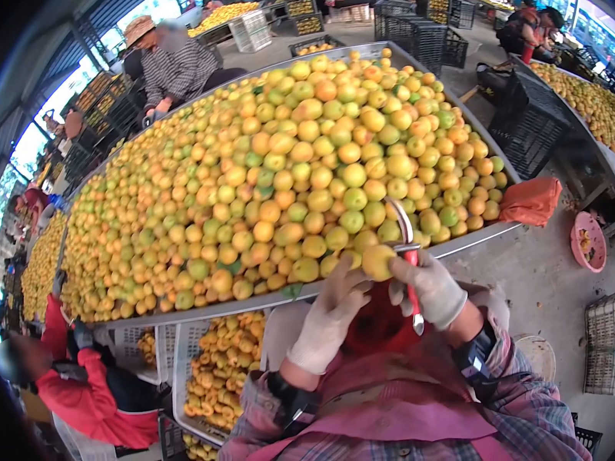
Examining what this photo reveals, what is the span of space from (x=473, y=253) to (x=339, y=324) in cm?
85.6

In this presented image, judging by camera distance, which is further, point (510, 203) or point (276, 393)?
point (510, 203)

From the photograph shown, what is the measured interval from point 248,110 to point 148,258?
0.51 metres

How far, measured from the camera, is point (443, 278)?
0.823 feet

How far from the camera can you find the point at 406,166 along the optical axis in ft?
1.44

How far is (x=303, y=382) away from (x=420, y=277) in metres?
0.20

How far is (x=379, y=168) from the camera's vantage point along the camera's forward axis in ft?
1.49

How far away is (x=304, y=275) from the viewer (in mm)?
450

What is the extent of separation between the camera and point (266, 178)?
519 mm

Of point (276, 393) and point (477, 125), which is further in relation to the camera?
point (477, 125)

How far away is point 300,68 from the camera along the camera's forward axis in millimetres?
464

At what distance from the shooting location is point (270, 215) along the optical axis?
0.52 metres

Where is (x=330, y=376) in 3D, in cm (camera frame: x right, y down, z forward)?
(4.0, 29.5, 40.8)

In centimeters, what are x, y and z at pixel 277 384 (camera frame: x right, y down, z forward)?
(-4.5, 20.6, 26.8)

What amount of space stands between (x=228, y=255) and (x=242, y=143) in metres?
0.26

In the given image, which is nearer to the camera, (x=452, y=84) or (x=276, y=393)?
(x=276, y=393)

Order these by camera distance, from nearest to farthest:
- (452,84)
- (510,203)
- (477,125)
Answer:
(510,203) < (477,125) < (452,84)

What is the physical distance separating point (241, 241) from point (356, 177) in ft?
0.93

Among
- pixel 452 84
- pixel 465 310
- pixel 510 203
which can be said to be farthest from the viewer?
pixel 452 84

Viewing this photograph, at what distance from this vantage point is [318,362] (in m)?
0.27

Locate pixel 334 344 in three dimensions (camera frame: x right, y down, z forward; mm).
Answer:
(32, 142, 270)

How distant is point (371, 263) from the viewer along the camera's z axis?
0.29 metres

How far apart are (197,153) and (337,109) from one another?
45.2 centimetres
